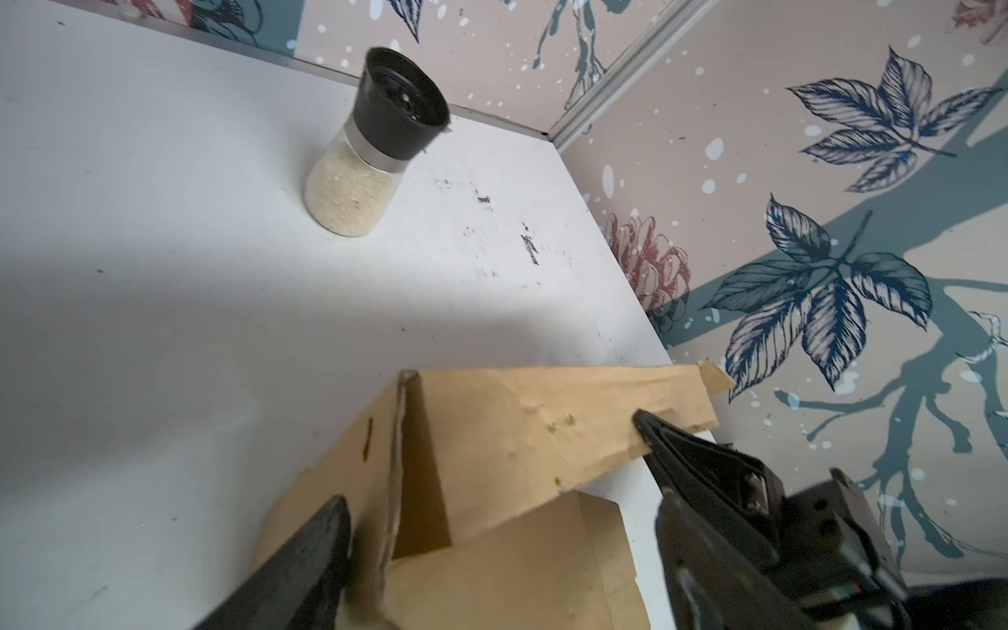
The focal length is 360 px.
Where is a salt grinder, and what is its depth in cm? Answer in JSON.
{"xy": [370, 147], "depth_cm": 24.8}
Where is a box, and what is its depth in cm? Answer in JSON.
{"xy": [518, 426], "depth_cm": 12.8}
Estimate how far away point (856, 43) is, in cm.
51.8
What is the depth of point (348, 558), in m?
0.092
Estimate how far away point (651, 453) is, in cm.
19.3
